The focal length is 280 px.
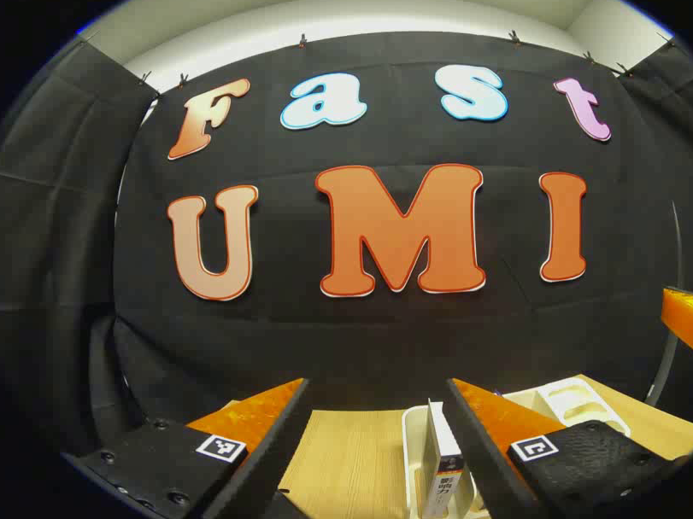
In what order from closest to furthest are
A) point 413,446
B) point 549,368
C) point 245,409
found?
point 245,409, point 413,446, point 549,368

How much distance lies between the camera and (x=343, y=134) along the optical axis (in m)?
0.613

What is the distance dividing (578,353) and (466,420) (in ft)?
2.600

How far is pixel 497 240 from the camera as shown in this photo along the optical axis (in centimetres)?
55.3

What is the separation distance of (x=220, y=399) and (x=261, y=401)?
33.99 inches

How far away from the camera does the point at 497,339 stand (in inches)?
22.17

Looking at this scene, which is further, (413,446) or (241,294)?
(241,294)

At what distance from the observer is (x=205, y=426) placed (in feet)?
0.252

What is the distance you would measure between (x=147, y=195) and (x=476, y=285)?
3.439ft

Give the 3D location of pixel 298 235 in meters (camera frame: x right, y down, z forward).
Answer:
(-0.113, -0.064, 0.631)

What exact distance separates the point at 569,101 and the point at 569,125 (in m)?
0.114

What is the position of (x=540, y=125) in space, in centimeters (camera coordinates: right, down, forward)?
(51.5, -42.4, 51.8)

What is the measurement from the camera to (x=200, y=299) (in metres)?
0.704

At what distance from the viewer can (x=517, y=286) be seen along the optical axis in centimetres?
55.8

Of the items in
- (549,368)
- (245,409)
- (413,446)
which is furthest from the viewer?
(549,368)

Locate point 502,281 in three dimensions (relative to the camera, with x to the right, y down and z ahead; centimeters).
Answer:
(36.2, 5.8, 56.0)

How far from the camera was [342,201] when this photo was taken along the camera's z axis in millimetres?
605

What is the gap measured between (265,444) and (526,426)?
9.7 centimetres

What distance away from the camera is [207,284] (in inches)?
27.18

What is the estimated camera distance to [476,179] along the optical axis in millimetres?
564

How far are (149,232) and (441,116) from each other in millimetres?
962

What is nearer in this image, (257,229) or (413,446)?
(413,446)
